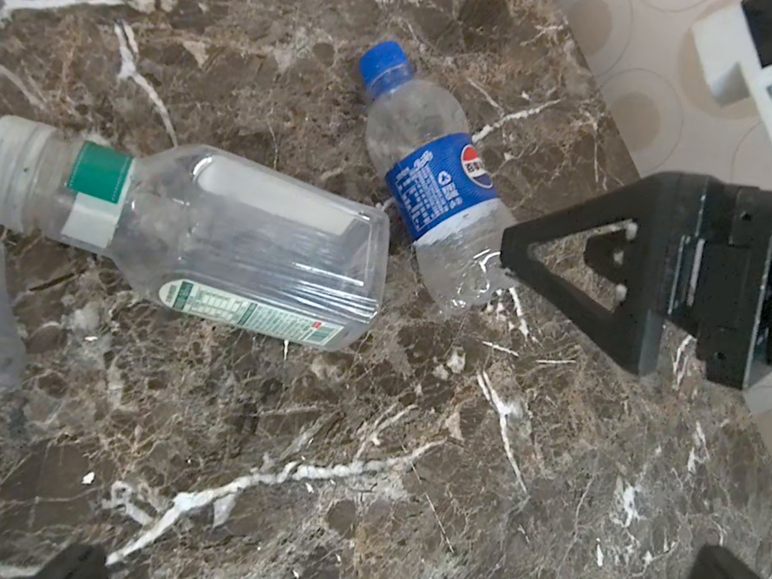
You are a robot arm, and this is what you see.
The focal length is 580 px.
Question: Explaining to a person looking back at the camera: is the white cap near 5,167 on their left or right relative to the blue label near 439,180?
Answer: Right.

Question: Held up as a printed transparency and seen from its printed side, which side of the white cap near 5,167 would the blue label near 439,180 be on, right or left?
Answer: Right.

Question: In a camera frame with z pointing forward, is the z-offset from the white cap near 5,167 to the blue label near 439,180 positive or negative?
Answer: Positive.

